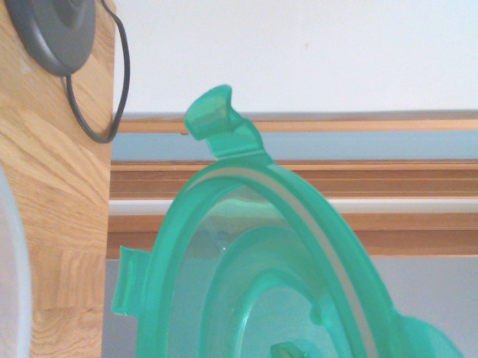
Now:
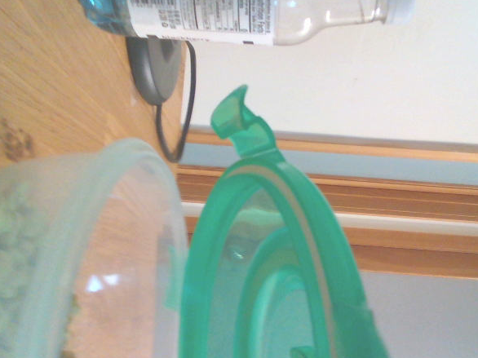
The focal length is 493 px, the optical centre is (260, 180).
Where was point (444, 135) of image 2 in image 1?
[410, 103]
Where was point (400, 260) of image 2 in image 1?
[392, 243]
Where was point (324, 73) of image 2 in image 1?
[271, 43]
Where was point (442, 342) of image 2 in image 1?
[440, 323]
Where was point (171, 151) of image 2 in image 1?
[98, 131]
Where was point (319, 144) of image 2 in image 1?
[282, 123]
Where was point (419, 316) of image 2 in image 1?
[415, 297]
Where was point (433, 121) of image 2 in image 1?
[396, 88]
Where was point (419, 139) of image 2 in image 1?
[385, 110]
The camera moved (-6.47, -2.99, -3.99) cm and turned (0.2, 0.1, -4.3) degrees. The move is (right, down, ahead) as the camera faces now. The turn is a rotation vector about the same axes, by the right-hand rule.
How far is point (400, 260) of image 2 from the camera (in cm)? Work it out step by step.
Match in image 1: (392, 243)
Lens distortion: small
With the camera's turn undone = (392, 243) rotated by (-0.2, -0.1, 4.3) degrees = (386, 254)
Parallax in x = 386 - 400 = -14 px
Pixels from centre = 386 - 260 = 126 px
Depth = (focal length · move right - pixels from centre · move ahead) / parallax = (493 · (-6.47) - 126 · (-3.99)) / (-14) = (-3189.71 - (-502.74)) / (-14) = -2686.97 / (-14) = 191.9 cm
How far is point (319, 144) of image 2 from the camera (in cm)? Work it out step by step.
Match in image 1: (282, 123)
Lens distortion: small
With the camera's turn undone = (282, 123) rotated by (-0.2, -0.1, 4.3) degrees = (285, 127)
Parallax in x = 285 - 319 = -34 px
Pixels from centre = 285 - 260 = 25 px
Depth = (focal length · move right - pixels from centre · move ahead) / parallax = (493 · (-6.47) - 25 · (-3.99)) / (-34) = (-3189.71 - (-99.75)) / (-34) = -3089.96 / (-34) = 90.9 cm
